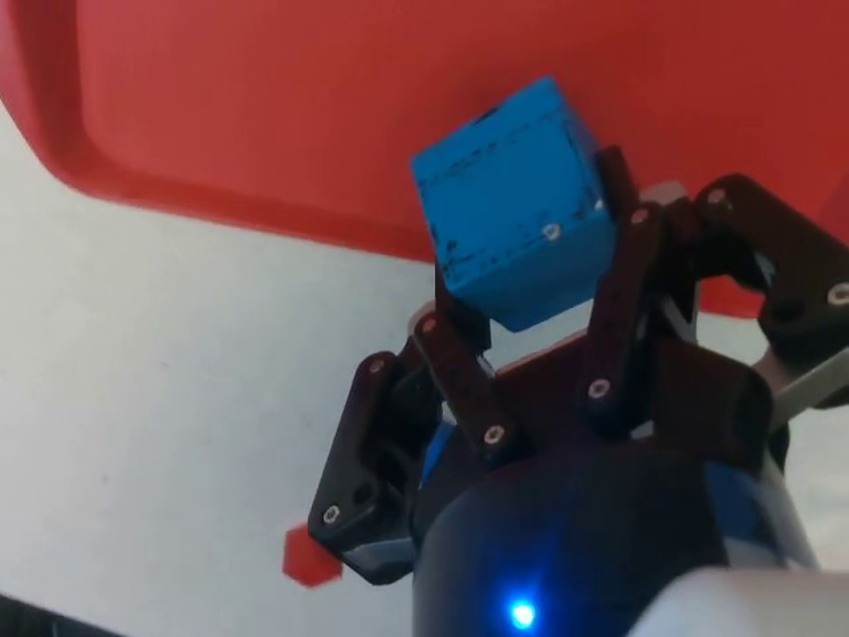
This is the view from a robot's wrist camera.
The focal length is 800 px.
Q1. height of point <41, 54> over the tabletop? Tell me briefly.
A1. Relative to the tabletop, the height of point <41, 54> is 1.8 cm.

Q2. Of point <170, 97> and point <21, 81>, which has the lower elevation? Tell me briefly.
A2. Of point <170, 97> and point <21, 81>, point <170, 97> is lower.

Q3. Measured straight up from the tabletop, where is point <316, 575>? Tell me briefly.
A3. Relative to the tabletop, the height of point <316, 575> is 3.0 cm.

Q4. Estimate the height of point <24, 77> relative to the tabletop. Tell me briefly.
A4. Relative to the tabletop, the height of point <24, 77> is 2.5 cm.

